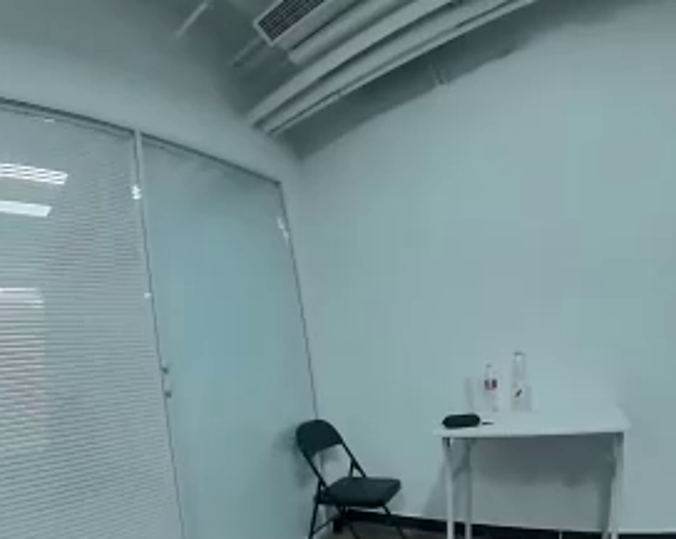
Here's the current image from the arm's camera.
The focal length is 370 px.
distance from camera to the spot at pixel column 284, row 411 (centimetres): 209
distance from camera to the spot at pixel column 247, row 70 (centimetres): 271
distance from camera to the spot at pixel column 396, row 254 (centimetres): 249
distance from camera to the spot at pixel column 73, row 386 (centimetres): 110
distance from camera to the spot at pixel column 426, row 162 (centimetres): 248
distance from camera to the spot at pixel column 408, row 155 (centimetres): 254
the spot at pixel column 396, row 254 to the spot at pixel column 284, row 411 straight line (centimetres): 119
